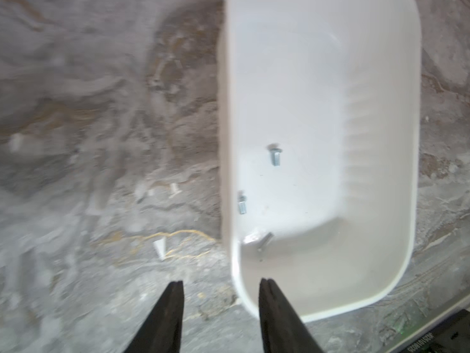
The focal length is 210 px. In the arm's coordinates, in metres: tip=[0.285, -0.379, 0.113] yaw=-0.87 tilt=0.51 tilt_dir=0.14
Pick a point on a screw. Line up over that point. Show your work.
Screw: pixel (276, 150)
Spot straight below the gripper: (188, 222)
Offset right in the picture ≈ 0.084 m
Offset up in the picture ≈ 0.060 m
Picture right, in the arm's axes = (cos(yaw), sin(yaw)) = (cos(-0.87), sin(-0.87)) = (0.645, -0.764)
Picture up, in the arm's axes = (-sin(yaw), cos(yaw)) = (0.764, 0.645)
Move = offset right × picture right + offset up × picture up = 0.084 × (0.645, -0.764) + 0.060 × (0.764, 0.645) = (0.100, -0.025) m
New position = tip + move = (0.285, -0.379) + (0.100, -0.025) = (0.385, -0.404) m
Distance to move = √(0.100² + (-0.025)²) = 0.103 m
Lined up before the move (within 0.02 m)? 0.103 ≥ 0.02, so no
